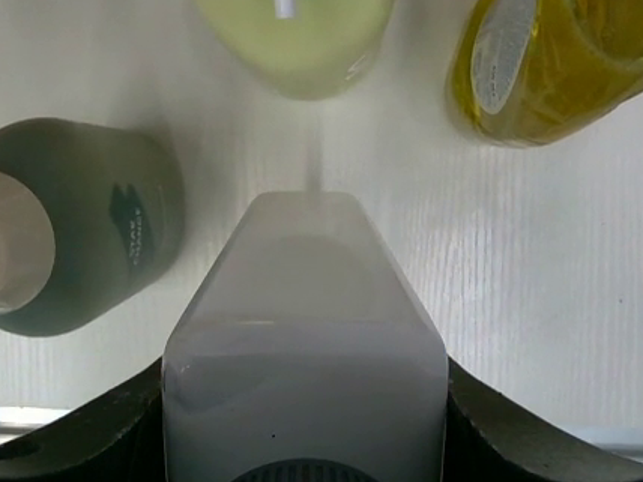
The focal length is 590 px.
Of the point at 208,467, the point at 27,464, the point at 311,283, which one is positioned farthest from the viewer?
the point at 311,283

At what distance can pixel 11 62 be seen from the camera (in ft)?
1.063

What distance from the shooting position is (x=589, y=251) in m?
0.324

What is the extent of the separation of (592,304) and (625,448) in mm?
90

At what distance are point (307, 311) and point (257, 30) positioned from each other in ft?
0.443

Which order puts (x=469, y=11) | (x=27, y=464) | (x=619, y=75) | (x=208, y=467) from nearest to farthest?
(x=27, y=464) → (x=208, y=467) → (x=619, y=75) → (x=469, y=11)

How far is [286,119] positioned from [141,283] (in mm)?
117

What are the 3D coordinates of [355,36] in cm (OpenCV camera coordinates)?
(1.2, -7.1, 20.6)

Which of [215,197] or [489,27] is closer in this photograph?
[489,27]

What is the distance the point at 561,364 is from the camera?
0.332 m

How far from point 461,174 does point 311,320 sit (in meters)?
0.249

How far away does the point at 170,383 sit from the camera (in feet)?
0.285

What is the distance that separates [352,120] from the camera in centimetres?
32.1

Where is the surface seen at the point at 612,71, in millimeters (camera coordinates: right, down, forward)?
(82, -48, 166)

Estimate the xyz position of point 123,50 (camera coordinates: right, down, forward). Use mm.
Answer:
(-107, -104, 321)

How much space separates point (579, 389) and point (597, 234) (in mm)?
89

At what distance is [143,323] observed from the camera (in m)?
0.340

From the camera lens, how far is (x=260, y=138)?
324mm

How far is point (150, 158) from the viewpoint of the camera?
0.289m

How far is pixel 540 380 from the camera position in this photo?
13.15 inches

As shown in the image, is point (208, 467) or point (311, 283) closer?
point (208, 467)

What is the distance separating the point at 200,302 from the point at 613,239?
28.8 cm
